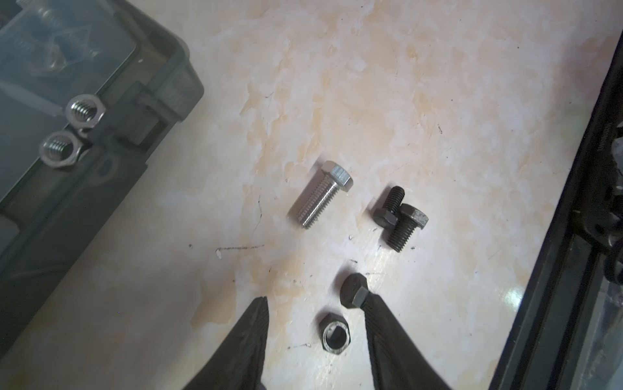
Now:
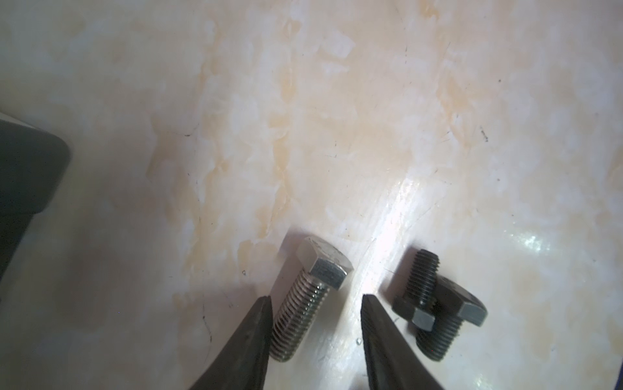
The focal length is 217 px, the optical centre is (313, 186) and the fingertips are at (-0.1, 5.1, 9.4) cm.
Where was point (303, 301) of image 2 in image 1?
[323, 193]
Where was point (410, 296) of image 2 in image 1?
[385, 207]
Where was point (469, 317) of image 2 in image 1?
[417, 218]
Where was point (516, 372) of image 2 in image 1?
[450, 281]
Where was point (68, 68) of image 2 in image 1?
[208, 50]
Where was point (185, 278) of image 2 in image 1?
[252, 176]
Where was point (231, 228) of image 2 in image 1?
[283, 153]
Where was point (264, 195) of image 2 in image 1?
[304, 138]
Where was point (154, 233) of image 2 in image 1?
[238, 147]
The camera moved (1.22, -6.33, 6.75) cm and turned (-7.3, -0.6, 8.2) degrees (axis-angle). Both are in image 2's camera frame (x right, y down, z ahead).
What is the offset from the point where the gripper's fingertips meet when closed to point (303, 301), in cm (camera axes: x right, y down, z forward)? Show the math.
Match in image 1: (323, 193)
Lens distortion: small
Corrected for the turn = (323, 193) rotated by (7.3, 0.6, -8.2) degrees = (324, 164)
Disparity in y = 164 - 301 = -137 px
Pixels from centre = 164 - 186 = -22 px
Depth = (focal length · move down - pixels from centre · move ahead) / disparity = (217 · (-6.33) - (-22) · 6.75) / (-137) = (-1373.61 - (-148.5)) / (-137) = -1225.11 / (-137) = 8.9 cm
Right of the camera ≈ -0.4 cm
Down from the camera ≈ 4.4 cm
From the fingertips = (right, down, depth) - fingertips = (-0.4, 4.4, 8.9) - (-0.1, 5.1, 9.4) = (-0.3, -0.7, -0.5) cm
Between the fingers? yes
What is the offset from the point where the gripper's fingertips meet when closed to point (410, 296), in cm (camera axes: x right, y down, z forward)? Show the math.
Match in image 1: (385, 207)
Lens distortion: small
Corrected for the turn = (385, 207) rotated by (7.3, 0.6, -8.2) degrees = (388, 169)
Disparity in y = 169 - 296 = -127 px
Pixels from centre = 169 - 186 = -17 px
Depth = (focal length · move down - pixels from centre · move ahead) / disparity = (217 · (-6.33) - (-17) · 6.75) / (-127) = (-1373.61 - (-114.75)) / (-127) = -1258.86 / (-127) = 9.9 cm
Right of the camera ≈ 4.4 cm
Down from the camera ≈ 4.7 cm
From the fingertips = (right, down, depth) - fingertips = (4.4, 4.7, 9.9) - (-0.1, 5.1, 9.4) = (4.5, -0.4, 0.5) cm
Between the fingers? maybe
